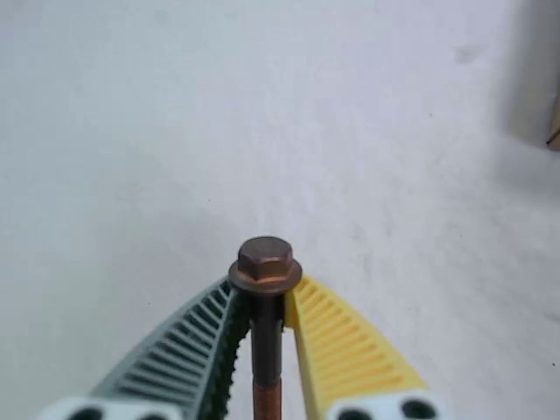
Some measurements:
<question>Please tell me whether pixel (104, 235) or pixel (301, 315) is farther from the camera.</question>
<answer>My answer is pixel (104, 235).</answer>
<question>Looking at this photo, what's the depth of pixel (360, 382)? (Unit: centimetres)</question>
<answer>8.4 cm from the camera.</answer>
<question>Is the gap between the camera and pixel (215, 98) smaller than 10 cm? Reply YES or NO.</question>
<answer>NO</answer>
